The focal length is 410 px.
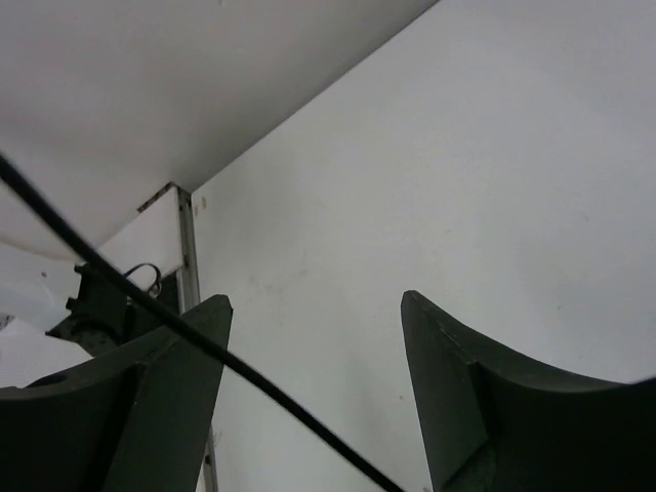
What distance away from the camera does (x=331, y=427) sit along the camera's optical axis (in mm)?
367

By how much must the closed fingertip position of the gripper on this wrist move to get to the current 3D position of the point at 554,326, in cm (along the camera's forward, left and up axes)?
(15.8, -17.7, -4.0)

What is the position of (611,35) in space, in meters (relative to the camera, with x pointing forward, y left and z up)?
(0.392, -0.275, 0.209)

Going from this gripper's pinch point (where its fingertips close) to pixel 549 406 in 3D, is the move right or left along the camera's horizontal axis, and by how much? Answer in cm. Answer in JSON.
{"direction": "right", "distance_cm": 3.2}

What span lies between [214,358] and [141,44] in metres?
0.60

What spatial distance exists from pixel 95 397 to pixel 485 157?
1.351 ft

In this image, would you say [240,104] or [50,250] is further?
[50,250]

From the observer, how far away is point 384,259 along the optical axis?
1.373ft

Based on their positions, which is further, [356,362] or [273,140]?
[273,140]

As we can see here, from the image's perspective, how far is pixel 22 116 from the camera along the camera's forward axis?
23.04 inches

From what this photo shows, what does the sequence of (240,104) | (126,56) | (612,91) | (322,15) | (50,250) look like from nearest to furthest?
(612,91) → (126,56) → (322,15) → (240,104) → (50,250)

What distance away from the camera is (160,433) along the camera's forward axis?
0.284 feet

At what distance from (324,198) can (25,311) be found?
0.34 m

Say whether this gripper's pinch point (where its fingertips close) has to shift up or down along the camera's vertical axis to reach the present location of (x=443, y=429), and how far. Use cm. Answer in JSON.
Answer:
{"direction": "down", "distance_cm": 2.4}

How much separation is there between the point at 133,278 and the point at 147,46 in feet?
1.16

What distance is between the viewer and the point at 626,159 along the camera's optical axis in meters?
0.33

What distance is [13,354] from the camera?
78.4 cm

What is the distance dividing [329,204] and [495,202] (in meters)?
0.20

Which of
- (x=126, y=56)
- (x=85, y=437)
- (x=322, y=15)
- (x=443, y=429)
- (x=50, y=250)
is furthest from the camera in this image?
(x=50, y=250)

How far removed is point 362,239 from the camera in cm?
44.6

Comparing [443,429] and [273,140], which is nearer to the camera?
[443,429]

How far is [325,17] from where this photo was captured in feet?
2.06

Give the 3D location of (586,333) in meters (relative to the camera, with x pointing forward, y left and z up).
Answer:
(0.293, -0.188, -0.062)

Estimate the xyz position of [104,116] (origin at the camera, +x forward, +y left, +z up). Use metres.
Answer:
(0.624, 0.351, 0.206)

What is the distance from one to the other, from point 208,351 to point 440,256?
30.2 cm

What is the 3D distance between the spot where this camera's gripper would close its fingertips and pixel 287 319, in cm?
31.2

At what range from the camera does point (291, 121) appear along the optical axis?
0.63m
